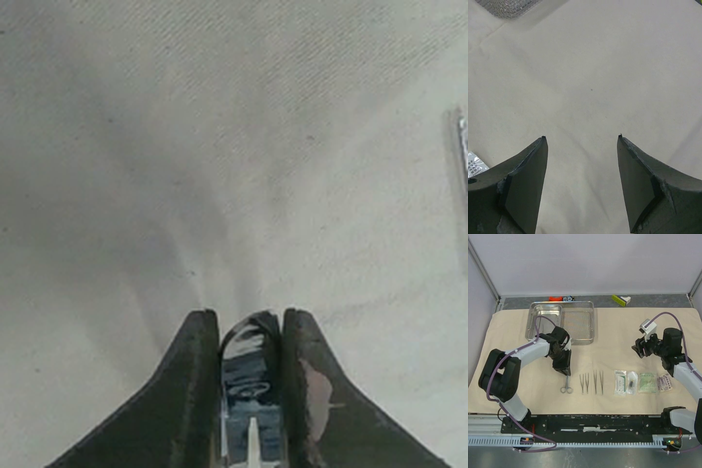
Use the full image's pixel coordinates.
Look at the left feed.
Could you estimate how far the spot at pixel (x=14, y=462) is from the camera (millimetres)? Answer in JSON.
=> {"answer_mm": 190}
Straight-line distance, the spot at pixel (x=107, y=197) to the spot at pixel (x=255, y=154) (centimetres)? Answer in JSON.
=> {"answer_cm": 2.6}
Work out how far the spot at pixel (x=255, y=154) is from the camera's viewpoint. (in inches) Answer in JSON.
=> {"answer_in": 5.8}
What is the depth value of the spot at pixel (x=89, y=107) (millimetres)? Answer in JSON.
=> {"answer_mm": 129}
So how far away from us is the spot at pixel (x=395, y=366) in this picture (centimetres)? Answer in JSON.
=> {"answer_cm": 21.3}
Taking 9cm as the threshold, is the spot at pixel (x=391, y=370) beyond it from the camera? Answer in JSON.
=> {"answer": true}
